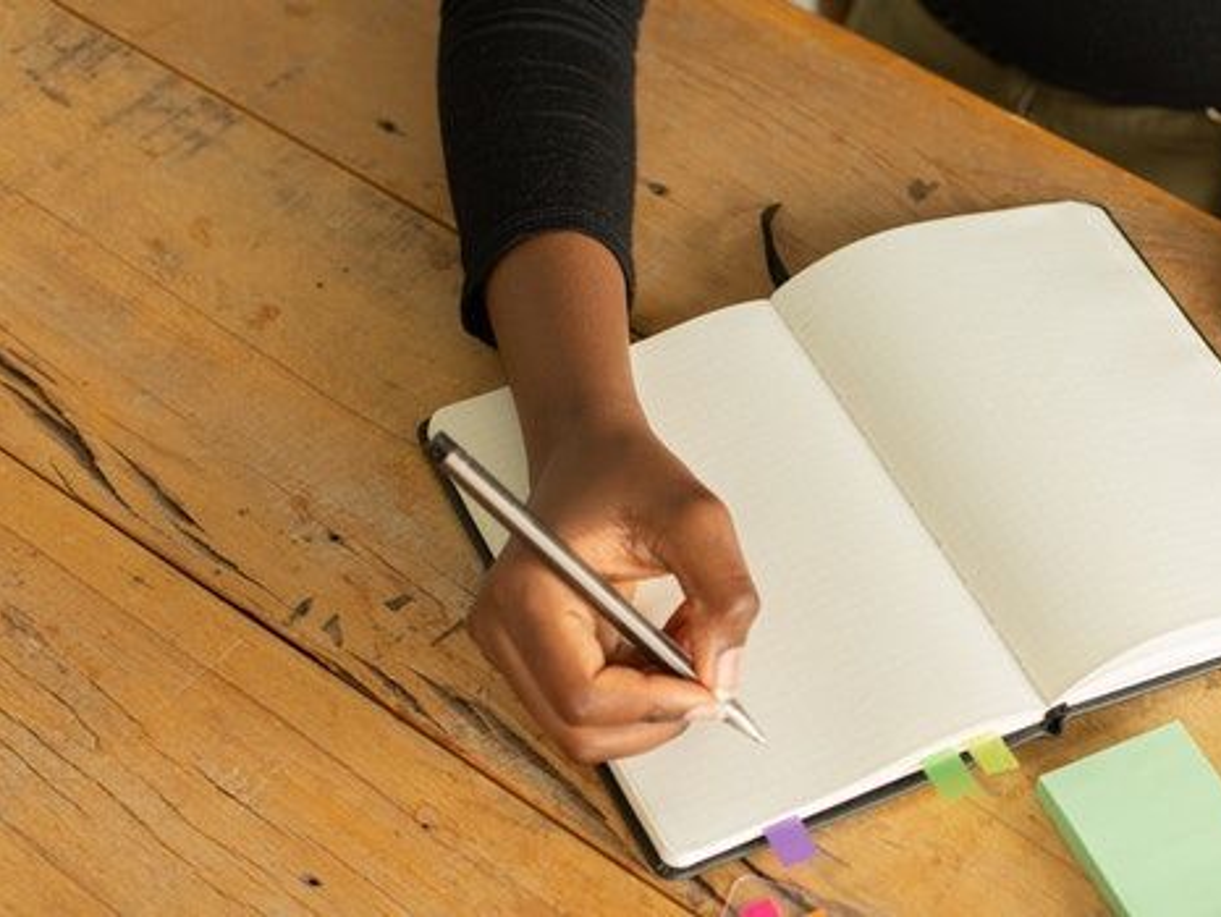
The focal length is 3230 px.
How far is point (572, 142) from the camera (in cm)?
110.6
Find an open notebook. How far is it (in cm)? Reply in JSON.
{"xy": [960, 509], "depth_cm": 103.5}
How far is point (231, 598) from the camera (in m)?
1.012
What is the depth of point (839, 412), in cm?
106.4
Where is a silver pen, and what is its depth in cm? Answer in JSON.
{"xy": [575, 569], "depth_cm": 93.4}
